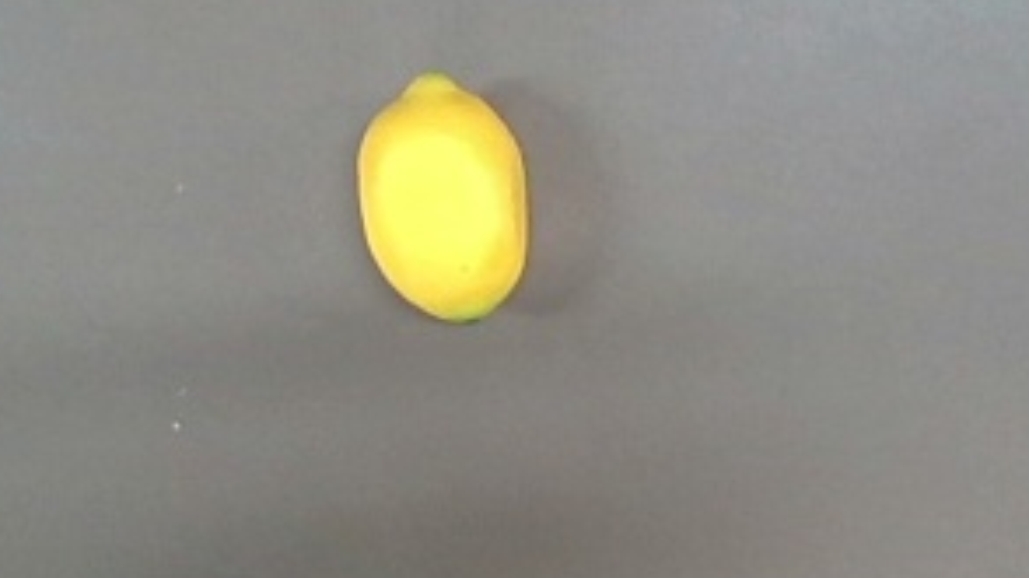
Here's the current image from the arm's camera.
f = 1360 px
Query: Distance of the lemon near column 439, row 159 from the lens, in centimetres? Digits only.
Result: 47.9
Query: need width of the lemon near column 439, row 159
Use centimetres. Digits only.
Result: 5.9
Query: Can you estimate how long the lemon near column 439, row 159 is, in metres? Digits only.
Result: 0.088
